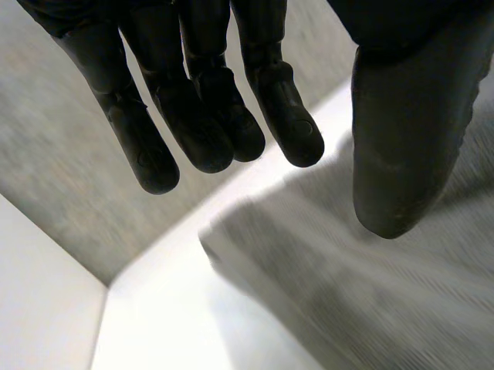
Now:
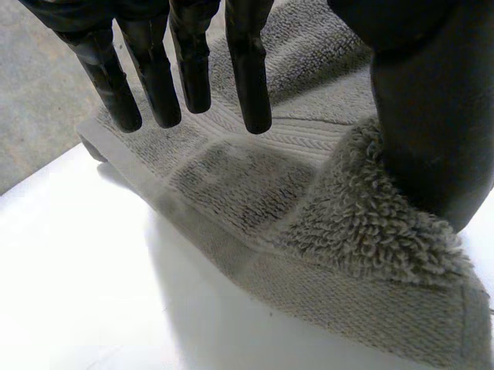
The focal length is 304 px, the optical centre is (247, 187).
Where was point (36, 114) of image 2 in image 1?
[143, 204]
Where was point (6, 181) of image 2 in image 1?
[119, 264]
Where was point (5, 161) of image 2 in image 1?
[119, 247]
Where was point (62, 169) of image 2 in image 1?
[170, 254]
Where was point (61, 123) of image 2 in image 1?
[162, 209]
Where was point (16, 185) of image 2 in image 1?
[127, 267]
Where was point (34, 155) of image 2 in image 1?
[141, 239]
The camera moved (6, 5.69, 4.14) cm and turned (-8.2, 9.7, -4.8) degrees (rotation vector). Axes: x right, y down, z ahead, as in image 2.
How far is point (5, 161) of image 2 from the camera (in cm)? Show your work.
Match in image 1: (119, 247)
Lens distortion: small
Without the rotation = (119, 247) rotated by (8.2, -9.7, 4.8) degrees = (53, 192)
Disparity in x = 53 − 5 = 48 px
Pixels from centre = 53 − 247 = -194 px
Depth = (focal length × move right − pixels from centre × move ahead) / disparity = (304 × 6 − (-194) × 4.14) / 48 = (1824 − (-803.16)) / 48 = 2627.16 / 48 = 54.7 cm
